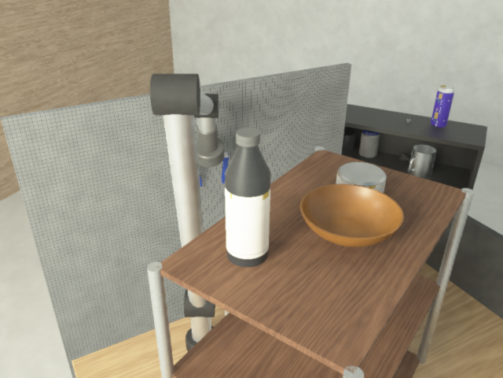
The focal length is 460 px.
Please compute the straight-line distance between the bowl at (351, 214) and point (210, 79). Best guess: 396.9 cm.
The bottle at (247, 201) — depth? Around 59.4 cm.
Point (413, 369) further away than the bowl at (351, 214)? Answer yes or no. yes
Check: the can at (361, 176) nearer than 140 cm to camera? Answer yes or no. yes
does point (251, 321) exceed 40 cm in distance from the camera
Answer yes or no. yes
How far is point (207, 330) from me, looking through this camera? About 104.1 cm.
